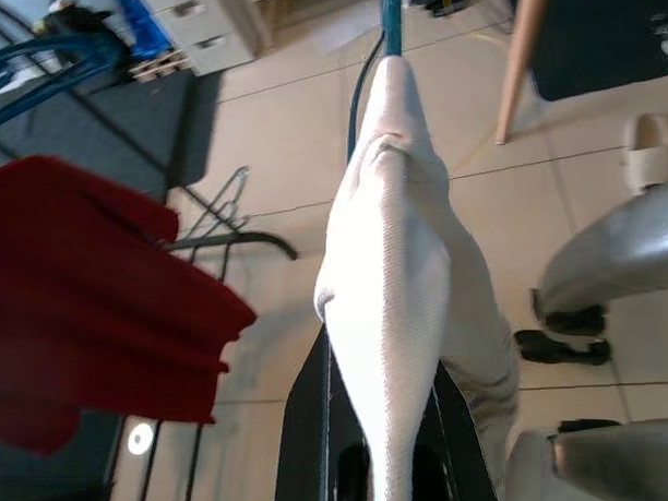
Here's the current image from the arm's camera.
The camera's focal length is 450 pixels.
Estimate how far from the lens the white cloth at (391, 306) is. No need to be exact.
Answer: That's 6 centimeters.
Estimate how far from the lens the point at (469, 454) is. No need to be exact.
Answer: That's 7 centimeters.
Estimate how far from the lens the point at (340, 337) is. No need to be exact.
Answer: That's 7 centimeters.
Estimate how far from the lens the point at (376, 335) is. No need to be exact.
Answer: That's 6 centimeters.
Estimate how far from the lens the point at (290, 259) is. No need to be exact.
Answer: That's 118 centimeters.
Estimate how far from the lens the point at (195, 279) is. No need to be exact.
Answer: That's 82 centimeters.
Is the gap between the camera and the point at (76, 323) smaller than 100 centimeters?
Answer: Yes.
